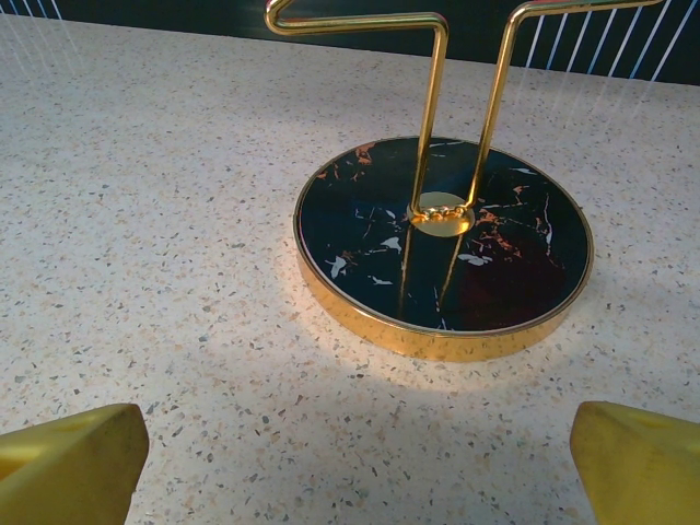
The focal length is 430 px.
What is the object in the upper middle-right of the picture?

It is a gold wire stand with a round, dark marble-patterned base.

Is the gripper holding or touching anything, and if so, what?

No, the gripper is open and is not holding anything.

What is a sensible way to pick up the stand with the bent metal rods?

Grip the metal rods gently and keep it upright.

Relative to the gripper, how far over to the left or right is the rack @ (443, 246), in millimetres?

Measured left/right from the fingertips, the rack @ (443, 246) sits 43 mm to the right.

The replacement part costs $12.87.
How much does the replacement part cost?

The replacement part costs $12.87.

